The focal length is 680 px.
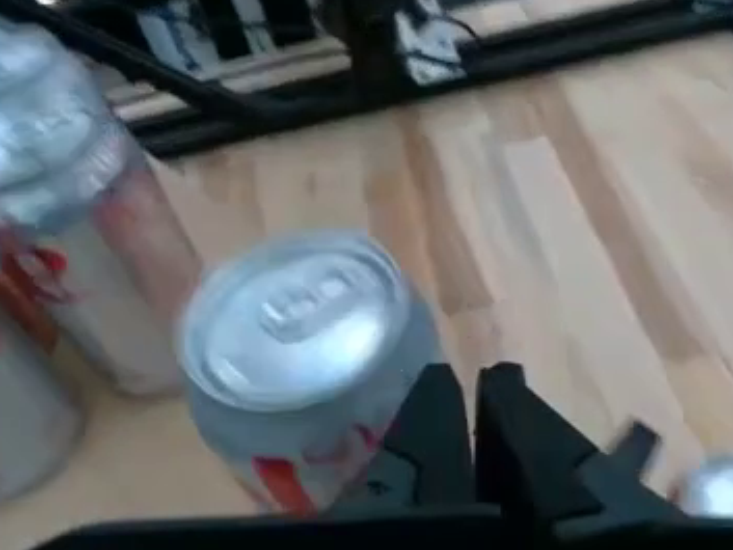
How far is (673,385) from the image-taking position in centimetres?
40.8

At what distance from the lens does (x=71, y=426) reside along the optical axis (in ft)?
0.98

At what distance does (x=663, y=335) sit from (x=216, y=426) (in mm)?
370

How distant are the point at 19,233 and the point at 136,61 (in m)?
0.46

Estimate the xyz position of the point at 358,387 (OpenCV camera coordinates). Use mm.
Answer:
(-1, 23, 135)

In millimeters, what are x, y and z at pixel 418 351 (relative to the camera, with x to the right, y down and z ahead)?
(11, 16, 138)

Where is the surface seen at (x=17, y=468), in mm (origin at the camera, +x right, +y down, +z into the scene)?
(-141, 78, 278)

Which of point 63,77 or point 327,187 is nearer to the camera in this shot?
point 63,77

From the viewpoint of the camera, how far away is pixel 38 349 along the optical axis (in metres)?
0.29

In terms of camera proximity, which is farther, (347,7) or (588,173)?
(347,7)

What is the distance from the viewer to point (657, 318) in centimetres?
44.8

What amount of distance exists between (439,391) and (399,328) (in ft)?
0.15

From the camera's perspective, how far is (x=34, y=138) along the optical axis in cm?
24.7

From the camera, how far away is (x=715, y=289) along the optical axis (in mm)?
450

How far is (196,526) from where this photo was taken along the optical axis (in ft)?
0.12

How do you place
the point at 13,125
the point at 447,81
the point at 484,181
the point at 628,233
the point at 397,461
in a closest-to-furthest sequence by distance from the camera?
the point at 397,461 < the point at 13,125 < the point at 628,233 < the point at 484,181 < the point at 447,81

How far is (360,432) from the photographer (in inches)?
5.57

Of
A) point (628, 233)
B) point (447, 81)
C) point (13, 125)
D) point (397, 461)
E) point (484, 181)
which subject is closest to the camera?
point (397, 461)

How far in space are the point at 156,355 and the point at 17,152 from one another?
0.11 metres

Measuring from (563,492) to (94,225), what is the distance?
0.787 ft

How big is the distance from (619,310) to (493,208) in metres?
0.15

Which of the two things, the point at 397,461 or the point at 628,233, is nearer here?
the point at 397,461

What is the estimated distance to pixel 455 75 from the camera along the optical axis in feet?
2.28
